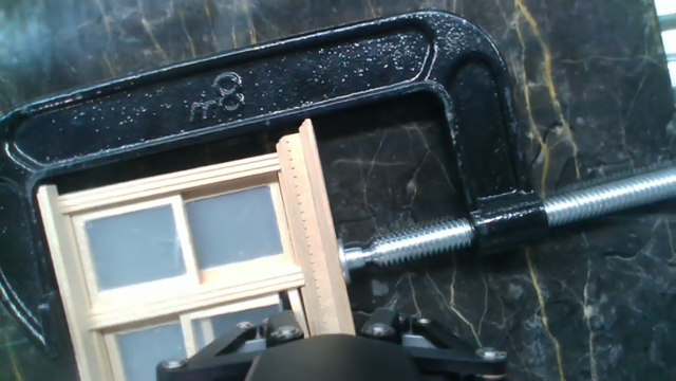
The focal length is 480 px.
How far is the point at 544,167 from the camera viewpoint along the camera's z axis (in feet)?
0.873

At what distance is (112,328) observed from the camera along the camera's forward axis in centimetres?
25.4

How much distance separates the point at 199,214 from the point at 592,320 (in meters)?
0.227

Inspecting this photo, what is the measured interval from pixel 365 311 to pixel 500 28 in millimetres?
174

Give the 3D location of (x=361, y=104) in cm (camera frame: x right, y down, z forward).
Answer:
(1.1, -4.3, 25.2)

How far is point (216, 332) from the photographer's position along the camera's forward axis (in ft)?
0.850

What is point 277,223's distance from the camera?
0.262 metres

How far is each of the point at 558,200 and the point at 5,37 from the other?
0.311m

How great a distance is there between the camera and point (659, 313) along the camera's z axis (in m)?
0.269

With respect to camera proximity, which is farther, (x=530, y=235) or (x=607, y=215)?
(x=607, y=215)

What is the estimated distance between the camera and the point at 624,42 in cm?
26.4

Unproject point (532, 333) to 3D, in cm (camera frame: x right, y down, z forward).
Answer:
(10.8, 8.3, 27.0)

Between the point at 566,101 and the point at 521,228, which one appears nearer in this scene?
the point at 521,228

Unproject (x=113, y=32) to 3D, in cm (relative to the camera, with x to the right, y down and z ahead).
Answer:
(-12.5, -8.4, 26.3)

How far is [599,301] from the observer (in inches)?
10.59

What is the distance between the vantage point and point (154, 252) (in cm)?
25.7

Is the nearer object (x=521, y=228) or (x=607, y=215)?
(x=521, y=228)

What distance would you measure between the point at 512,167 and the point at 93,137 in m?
0.221

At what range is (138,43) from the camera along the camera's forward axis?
263mm

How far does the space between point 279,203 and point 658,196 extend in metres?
0.203
